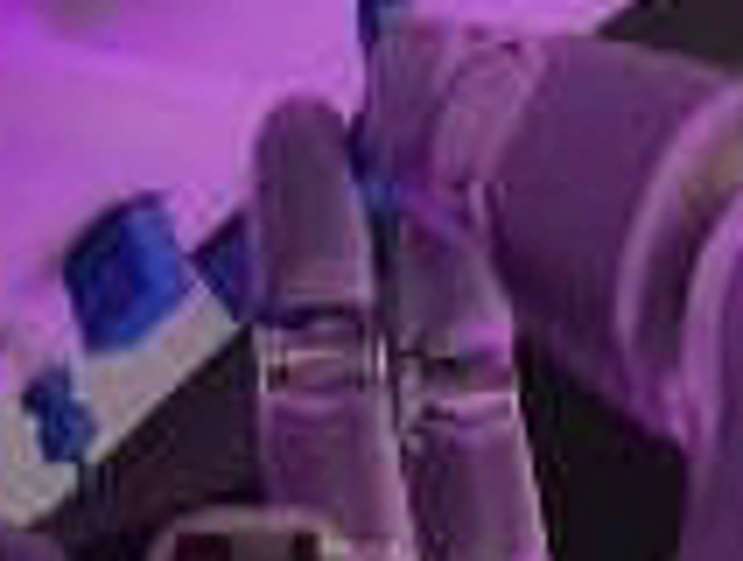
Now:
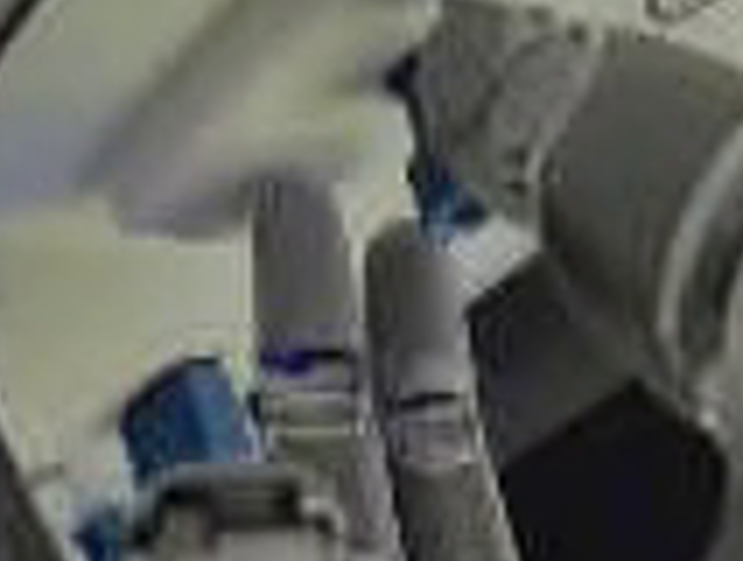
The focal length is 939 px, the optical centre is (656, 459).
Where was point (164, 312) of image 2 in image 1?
[107, 138]
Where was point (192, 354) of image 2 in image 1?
[136, 190]
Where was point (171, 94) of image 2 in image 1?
out of view
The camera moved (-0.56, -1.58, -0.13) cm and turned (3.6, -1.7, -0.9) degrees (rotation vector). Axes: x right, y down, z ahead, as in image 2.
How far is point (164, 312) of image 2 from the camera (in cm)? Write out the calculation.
Match in image 1: (107, 138)
Lens distortion: too large to triangulate
Estimated depth ≈ 14.9 cm
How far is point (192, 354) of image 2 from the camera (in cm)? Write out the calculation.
Match in image 1: (136, 190)
Lens distortion: too large to triangulate
Estimated depth ≈ 16.7 cm
